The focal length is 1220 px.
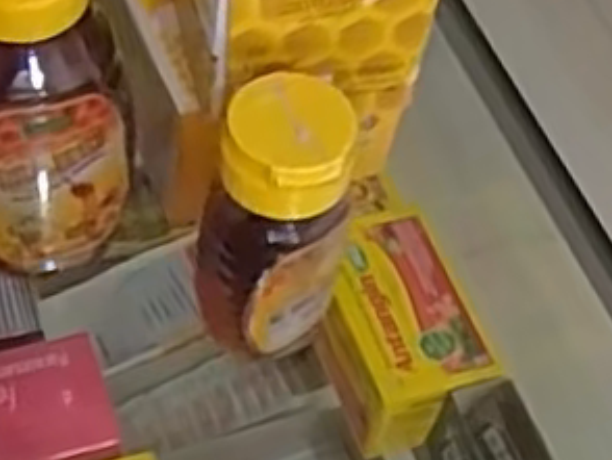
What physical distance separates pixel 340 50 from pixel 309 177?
55mm

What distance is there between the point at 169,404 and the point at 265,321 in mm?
483

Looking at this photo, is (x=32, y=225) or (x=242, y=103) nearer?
(x=242, y=103)

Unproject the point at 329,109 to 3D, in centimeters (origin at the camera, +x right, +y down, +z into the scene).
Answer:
(0.7, -3.4, 34.2)

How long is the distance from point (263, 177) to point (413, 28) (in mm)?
75

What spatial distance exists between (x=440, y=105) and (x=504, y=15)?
1491 millimetres

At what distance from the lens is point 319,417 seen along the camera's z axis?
32.38 inches

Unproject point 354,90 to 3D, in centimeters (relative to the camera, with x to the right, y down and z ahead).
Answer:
(1.5, -4.4, 39.1)

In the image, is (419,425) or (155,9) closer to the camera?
(155,9)

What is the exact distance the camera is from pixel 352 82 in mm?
388

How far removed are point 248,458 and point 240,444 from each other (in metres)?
0.01

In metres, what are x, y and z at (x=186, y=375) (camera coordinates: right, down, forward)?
(-0.085, 0.104, 0.862)

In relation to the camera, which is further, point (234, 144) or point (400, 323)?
point (400, 323)

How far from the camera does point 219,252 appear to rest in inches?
15.07

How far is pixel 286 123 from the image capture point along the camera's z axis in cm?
34.3

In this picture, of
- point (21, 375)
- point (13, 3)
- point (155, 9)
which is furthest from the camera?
point (21, 375)

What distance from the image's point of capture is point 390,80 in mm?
392

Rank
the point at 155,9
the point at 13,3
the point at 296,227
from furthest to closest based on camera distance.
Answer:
1. the point at 155,9
2. the point at 296,227
3. the point at 13,3

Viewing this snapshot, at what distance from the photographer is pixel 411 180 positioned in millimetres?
715

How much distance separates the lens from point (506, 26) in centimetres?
211.7

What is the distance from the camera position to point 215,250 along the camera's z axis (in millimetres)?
384

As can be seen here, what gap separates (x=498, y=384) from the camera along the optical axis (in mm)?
607

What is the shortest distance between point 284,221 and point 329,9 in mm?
64
